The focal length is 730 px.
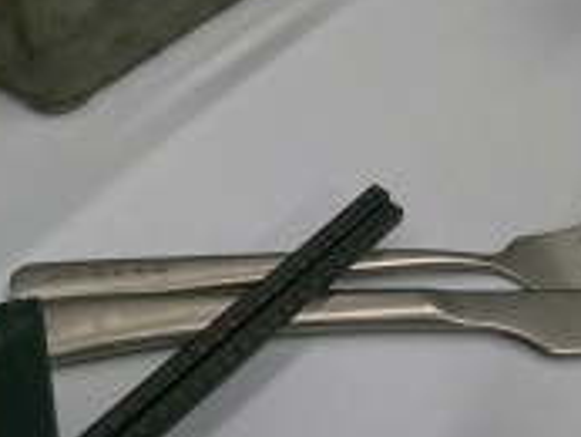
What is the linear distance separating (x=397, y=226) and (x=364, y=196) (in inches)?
0.57

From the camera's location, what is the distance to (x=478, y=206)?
0.226 meters

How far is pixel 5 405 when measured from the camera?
2.97 inches

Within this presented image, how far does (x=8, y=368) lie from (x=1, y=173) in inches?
6.14

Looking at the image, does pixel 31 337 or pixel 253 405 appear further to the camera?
pixel 253 405

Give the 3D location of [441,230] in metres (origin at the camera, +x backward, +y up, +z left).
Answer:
(-0.217, -0.004, -0.045)

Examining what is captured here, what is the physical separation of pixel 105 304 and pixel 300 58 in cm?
13.2

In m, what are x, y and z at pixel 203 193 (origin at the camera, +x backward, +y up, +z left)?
(-0.220, 0.007, 0.026)

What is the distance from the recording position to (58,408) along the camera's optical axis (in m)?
0.165

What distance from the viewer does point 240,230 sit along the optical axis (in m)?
0.211

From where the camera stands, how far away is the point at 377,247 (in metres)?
0.210

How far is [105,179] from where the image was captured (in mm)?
221

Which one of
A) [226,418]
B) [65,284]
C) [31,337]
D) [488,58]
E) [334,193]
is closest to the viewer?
[31,337]

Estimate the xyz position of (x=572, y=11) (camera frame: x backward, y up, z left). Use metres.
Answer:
(-0.322, 0.091, -0.125)

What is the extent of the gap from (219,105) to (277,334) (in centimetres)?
9.7

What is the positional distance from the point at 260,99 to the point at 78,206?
7.6 cm

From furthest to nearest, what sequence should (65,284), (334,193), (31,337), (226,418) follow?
(334,193) > (65,284) > (226,418) > (31,337)

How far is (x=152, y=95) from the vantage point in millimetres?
251

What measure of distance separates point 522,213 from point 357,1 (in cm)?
12.9

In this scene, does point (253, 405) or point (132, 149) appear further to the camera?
point (132, 149)

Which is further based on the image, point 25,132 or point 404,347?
point 25,132

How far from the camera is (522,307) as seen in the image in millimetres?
192

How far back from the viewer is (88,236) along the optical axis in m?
0.204
